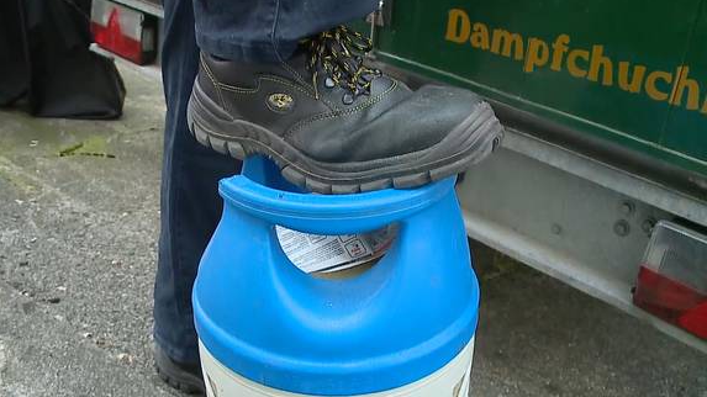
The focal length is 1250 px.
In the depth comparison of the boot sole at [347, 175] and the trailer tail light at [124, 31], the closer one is the boot sole.
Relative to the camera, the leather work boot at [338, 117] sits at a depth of 1.26 metres.
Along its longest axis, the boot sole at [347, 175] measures 0.29 metres.
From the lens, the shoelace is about 1.29 metres away.
